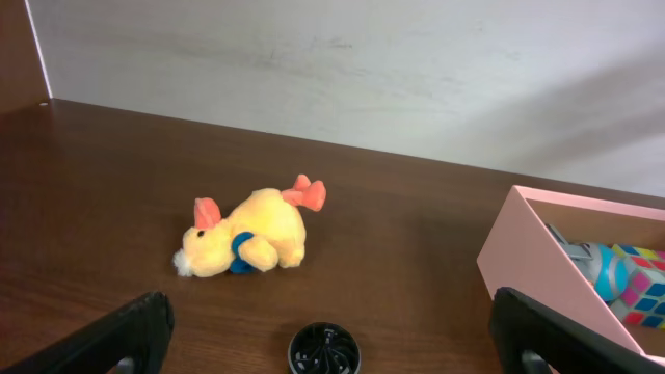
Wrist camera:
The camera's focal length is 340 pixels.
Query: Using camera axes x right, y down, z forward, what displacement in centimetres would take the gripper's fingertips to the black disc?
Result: (-0.6, 8.0, 13.6)
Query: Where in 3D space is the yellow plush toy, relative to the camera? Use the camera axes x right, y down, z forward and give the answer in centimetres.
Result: (-8.1, 4.8, 29.2)
